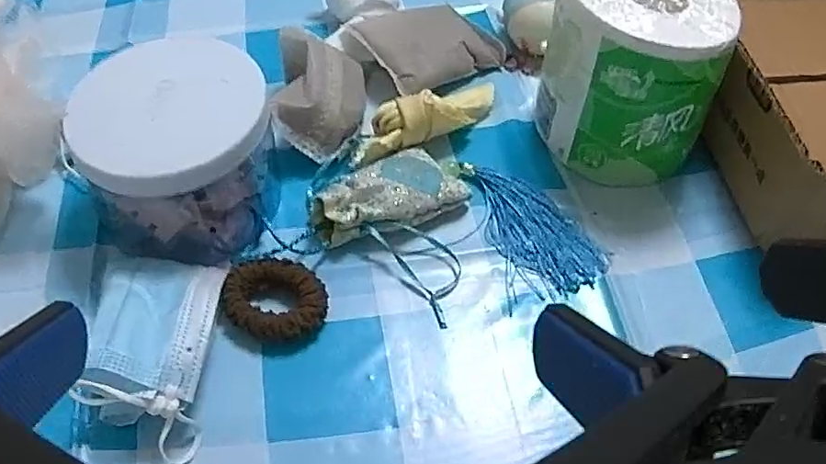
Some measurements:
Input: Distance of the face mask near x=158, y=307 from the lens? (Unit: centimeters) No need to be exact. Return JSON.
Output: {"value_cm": 27}
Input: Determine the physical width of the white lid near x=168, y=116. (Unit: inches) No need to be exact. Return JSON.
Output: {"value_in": 4}
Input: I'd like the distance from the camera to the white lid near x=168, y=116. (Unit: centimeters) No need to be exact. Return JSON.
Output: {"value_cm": 30}
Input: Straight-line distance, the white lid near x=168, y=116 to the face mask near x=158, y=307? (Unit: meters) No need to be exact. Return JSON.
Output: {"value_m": 0.08}
